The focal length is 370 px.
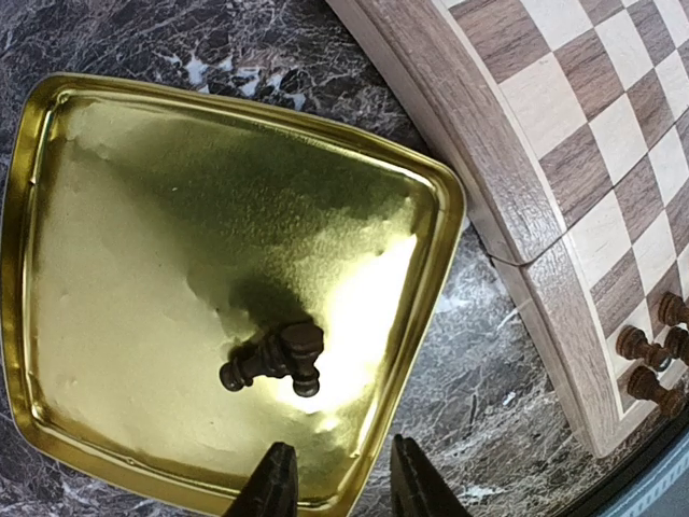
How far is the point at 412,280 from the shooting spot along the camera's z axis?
14.0cm

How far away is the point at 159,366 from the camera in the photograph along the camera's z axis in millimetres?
137

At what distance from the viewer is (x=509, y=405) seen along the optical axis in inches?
6.32

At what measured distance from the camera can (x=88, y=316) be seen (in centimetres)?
13.0

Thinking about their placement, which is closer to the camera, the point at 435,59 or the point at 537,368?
the point at 435,59

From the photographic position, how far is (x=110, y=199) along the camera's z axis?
123 mm

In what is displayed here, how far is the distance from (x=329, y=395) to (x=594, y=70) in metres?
0.170

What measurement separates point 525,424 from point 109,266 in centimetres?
21.1

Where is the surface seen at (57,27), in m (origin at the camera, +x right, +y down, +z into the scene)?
(-0.121, -0.101, 0.107)

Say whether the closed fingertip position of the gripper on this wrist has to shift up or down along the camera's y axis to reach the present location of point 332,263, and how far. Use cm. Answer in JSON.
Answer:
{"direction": "up", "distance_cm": 5.3}

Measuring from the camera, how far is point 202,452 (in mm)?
146

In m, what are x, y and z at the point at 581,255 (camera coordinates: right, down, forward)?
(0.095, -0.002, 0.120)

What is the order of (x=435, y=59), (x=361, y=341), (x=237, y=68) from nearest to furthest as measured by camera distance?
(x=435, y=59), (x=237, y=68), (x=361, y=341)

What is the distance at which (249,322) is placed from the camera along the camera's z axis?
136mm

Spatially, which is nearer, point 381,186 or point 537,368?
point 381,186

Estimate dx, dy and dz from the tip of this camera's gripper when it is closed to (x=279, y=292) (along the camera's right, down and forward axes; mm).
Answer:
(-23, -42, 43)

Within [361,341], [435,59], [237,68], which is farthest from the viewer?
[361,341]

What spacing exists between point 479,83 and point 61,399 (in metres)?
0.219

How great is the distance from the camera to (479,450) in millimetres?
164

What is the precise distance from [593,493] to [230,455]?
260mm

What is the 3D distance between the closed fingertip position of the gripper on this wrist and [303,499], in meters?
0.091

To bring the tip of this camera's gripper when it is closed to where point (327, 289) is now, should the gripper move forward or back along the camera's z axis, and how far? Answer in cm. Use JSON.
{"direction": "forward", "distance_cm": 4.5}

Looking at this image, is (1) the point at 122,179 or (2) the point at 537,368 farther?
(2) the point at 537,368

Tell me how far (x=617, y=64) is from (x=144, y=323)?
220 millimetres

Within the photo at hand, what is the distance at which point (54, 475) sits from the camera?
0.480 ft

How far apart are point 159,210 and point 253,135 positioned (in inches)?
1.74

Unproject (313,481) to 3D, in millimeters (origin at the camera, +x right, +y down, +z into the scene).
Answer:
(-10, 106, 154)
